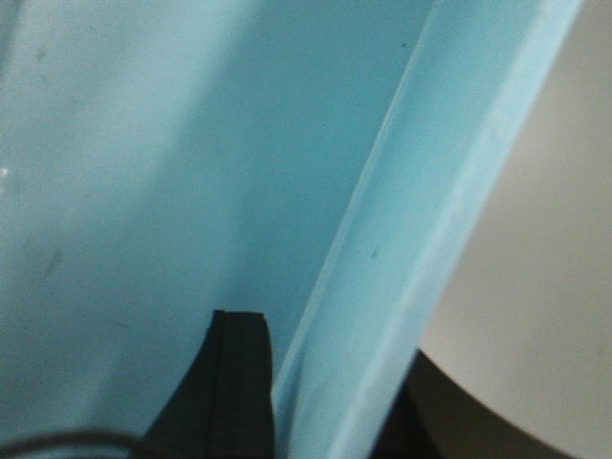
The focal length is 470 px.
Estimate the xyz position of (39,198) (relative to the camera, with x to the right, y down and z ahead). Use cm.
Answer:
(-10.3, -0.6, 18.6)

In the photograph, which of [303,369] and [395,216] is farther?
[303,369]

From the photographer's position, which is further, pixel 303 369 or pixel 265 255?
pixel 265 255

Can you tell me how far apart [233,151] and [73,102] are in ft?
0.20

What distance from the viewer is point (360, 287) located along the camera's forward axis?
111 millimetres

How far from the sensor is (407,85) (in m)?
0.15

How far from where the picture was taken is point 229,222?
0.637 feet

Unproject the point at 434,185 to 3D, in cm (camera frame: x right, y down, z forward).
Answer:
(2.4, -0.6, 8.8)

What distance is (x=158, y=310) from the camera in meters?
0.20

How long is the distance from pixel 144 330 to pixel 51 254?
1.88 inches

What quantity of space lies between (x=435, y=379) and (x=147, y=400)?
11.6 centimetres

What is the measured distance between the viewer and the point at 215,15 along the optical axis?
0.21 metres

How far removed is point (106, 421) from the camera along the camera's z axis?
160 mm

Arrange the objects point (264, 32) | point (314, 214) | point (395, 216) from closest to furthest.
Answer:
1. point (395, 216)
2. point (314, 214)
3. point (264, 32)

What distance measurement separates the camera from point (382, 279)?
0.09 metres

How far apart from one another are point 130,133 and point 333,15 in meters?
0.10

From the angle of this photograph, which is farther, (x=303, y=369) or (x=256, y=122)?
(x=256, y=122)

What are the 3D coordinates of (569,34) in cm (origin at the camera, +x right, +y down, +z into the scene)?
(12.1, -8.3, 22.1)

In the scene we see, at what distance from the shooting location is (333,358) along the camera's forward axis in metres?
0.10

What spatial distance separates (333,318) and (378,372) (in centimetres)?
5.4

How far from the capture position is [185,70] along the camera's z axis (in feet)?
0.67

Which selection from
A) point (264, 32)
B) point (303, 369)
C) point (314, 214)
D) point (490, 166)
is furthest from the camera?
point (264, 32)

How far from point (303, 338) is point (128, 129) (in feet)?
0.38
